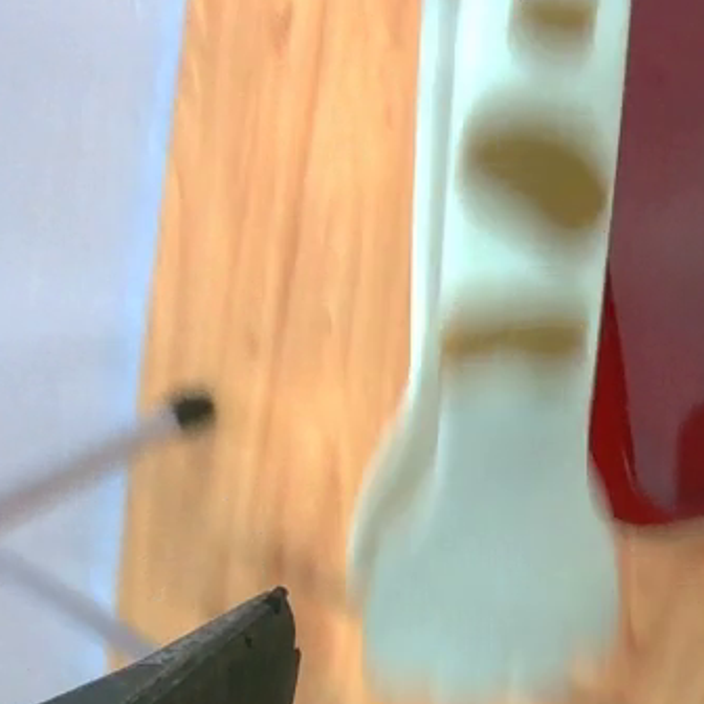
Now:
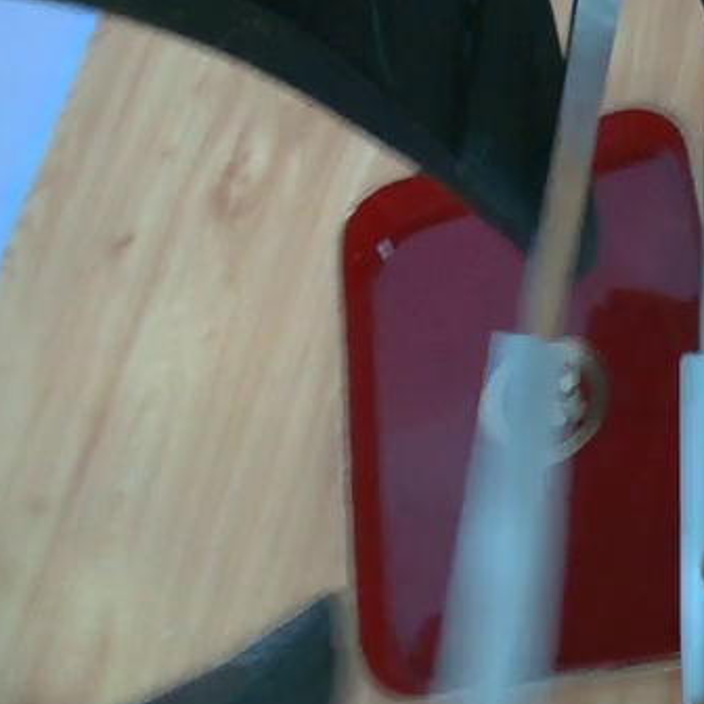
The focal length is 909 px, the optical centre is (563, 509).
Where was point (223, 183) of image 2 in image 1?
out of view
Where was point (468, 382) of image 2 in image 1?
[692, 109]
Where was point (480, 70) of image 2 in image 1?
moved
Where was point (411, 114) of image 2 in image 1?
moved
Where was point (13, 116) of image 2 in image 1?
out of view
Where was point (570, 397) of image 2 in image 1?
out of view
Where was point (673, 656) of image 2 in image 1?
out of view
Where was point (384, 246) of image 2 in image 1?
out of view
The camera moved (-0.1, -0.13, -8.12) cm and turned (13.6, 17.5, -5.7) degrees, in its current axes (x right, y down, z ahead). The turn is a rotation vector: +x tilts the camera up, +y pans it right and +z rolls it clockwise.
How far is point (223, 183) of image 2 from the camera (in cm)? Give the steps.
Same point in image 1: out of view, so can't triangulate
Estimated depth ≈ 48.0 cm
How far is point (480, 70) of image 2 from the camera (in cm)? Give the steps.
Same point in image 1: it moved, so can't triangulate
Estimated depth ≈ 13.6 cm
